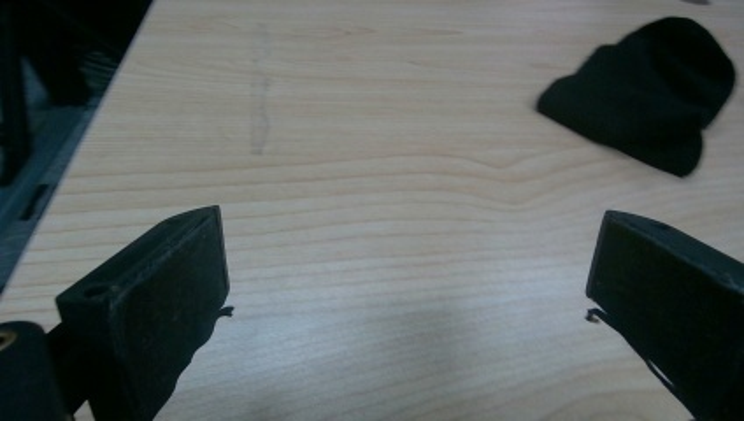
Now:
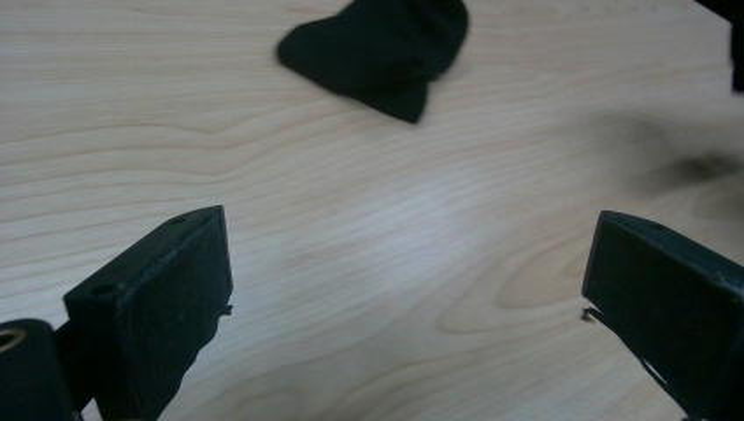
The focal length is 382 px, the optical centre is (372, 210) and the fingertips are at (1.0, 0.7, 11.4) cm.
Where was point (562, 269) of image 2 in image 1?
out of view
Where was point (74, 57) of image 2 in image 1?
[380, 97]
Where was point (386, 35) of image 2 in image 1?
[638, 92]
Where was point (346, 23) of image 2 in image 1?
[595, 80]
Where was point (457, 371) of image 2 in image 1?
out of view
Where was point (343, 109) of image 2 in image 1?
[607, 157]
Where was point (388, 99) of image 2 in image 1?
[657, 152]
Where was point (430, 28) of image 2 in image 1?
[684, 89]
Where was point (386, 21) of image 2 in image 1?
[634, 79]
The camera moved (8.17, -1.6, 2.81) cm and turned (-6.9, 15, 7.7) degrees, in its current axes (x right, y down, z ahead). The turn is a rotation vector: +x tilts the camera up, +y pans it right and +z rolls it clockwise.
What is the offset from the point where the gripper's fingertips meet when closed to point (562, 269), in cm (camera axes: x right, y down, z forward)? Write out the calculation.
Same point in image 1: out of view, so can't triangulate
Depth by eye ≈ 16.9 cm
Right of the camera = (x − centre x) × depth ÷ focal length = (562 − 372) × 16.9 ÷ 382 = 8.4 cm
Down from the camera = (y − centre y) × depth ÷ focal length = (269 − 210) × 16.9 ÷ 382 = 2.6 cm
From the fingertips = (right, down, depth) − fingertips = (8.4, 2.6, 16.9) − (1.0, 0.7, 11.4) = (7.4, 1.9, 5.5) cm
Between the fingers? no
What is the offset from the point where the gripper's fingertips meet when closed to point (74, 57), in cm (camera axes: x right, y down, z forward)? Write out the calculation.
Same point in image 1: (380, 97)
Lens distortion: small
With the camera's turn undone = (380, 97) rotated by (6.9, -15, -7.7) degrees = (256, 47)
Disparity in x = 256 − 74 = 182 px
Pixels from centre = 256 − 372 = -116 px
Depth = (focal length × move right − pixels from centre × move ahead) ÷ disparity = (382 × 8.17 − (-116) × 2.81) ÷ 182 = (3120.94 − (-325.96)) ÷ 182 = 3446.9 ÷ 182 = 18.9 cm
Right of the camera ≈ -14.9 cm
Down from the camera ≈ -7.8 cm
From the fingertips = (right, down, depth) − fingertips = (-14.9, -7.8, 18.9) − (1.0, 0.7, 11.4) = (-15.9, -8.5, 7.5) cm
Between the fingers? no
